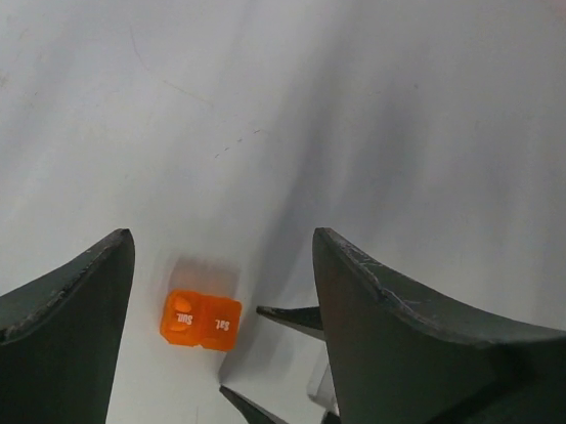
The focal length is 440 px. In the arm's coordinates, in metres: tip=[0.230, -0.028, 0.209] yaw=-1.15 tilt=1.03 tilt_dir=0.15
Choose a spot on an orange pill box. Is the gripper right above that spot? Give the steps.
Orange pill box: pixel (200, 315)
Where the gripper would land: (112, 236)
Offset right in the picture ~ 0.063 m
Offset up in the picture ~ -0.061 m
Picture right, in the arm's axes = (cos(yaw), sin(yaw)) = (cos(-1.15), sin(-1.15)) = (0.408, -0.913)
Picture up, in the arm's axes = (-sin(yaw), cos(yaw)) = (0.913, 0.408)
Move = offset right * picture right + offset up * picture up = 0.063 * (0.408, -0.913) + (-0.061) * (0.913, 0.408) = (-0.030, -0.082) m
Goal = tip + move = (0.230, -0.028) + (-0.030, -0.082) = (0.200, -0.110) m
Length of the move = sqrt((-0.030)**2 + (-0.082)**2) = 0.087 m
Lined up (within 0.02 m)? 0.087 >= 0.02, so no
